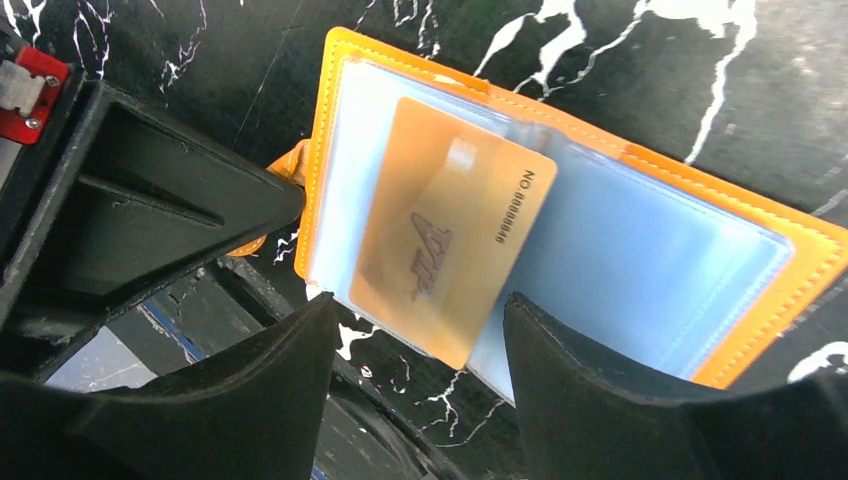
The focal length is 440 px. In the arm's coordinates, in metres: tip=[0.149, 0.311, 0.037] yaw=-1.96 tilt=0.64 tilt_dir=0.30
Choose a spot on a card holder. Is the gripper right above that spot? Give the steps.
Card holder: pixel (675, 265)
Going straight down, the gripper lands at: (430, 288)
Gap right in the image: about 0.076 m
Gap up in the image: about 0.020 m
Image right, in the arm's axes = (cos(yaw), sin(yaw)) = (cos(-1.96), sin(-1.96)) = (-0.379, -0.925)
Image up, in the arm's axes = (-sin(yaw), cos(yaw)) = (0.925, -0.379)
Move = gap right * image right + gap up * image up = 0.076 * (-0.379, -0.925) + 0.020 * (0.925, -0.379) = (-0.010, -0.078) m
Target = tip + move = (0.149, 0.311) + (-0.010, -0.078) = (0.139, 0.233) m
Length of the move = sqrt((-0.010)^2 + (-0.078)^2) = 0.079 m
Lined up (within 0.02 m)? 0.079 >= 0.02, so no
